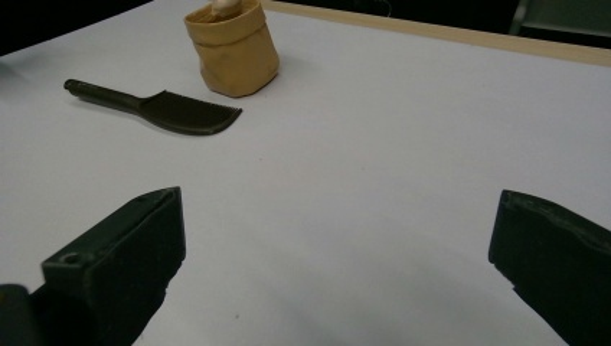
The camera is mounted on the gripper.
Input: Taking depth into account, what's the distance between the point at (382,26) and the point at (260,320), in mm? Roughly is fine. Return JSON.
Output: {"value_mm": 455}
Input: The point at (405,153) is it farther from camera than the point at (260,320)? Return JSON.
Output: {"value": true}
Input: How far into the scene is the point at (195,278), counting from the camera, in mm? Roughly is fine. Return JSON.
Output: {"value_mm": 189}
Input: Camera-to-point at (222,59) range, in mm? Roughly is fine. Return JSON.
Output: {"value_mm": 299}
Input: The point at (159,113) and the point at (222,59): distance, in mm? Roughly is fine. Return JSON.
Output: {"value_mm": 84}
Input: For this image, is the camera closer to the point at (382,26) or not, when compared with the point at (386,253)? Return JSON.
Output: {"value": false}
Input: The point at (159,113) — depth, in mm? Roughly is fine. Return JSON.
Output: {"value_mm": 312}
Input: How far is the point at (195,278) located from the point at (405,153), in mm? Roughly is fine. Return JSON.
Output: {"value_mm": 174}
